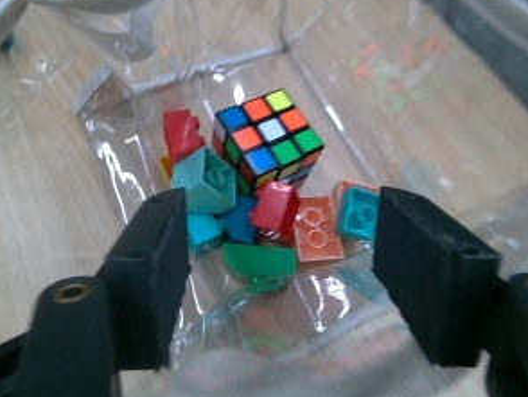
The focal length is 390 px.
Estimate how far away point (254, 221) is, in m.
0.248
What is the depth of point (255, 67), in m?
0.359
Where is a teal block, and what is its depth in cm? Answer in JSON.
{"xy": [203, 175], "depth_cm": 25.2}
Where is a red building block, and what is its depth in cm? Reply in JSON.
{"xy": [273, 212], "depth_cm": 24.5}
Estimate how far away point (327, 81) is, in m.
0.363
